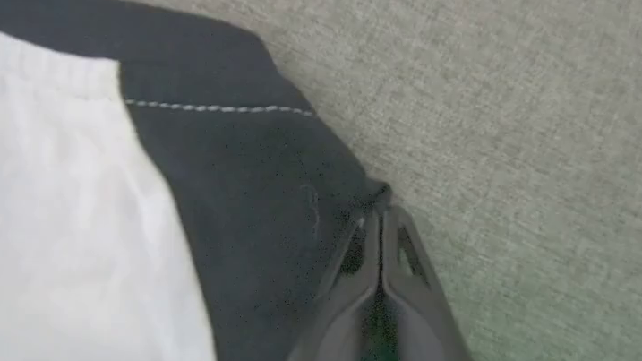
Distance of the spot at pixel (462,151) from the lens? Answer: I'd estimate 10.0 centimetres.
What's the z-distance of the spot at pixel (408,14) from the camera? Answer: Roughly 10.4 centimetres.
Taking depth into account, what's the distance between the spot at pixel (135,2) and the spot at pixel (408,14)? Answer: It's about 6.6 centimetres.
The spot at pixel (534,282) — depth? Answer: That's 9.6 centimetres.
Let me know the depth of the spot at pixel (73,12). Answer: The depth is 10.9 centimetres.
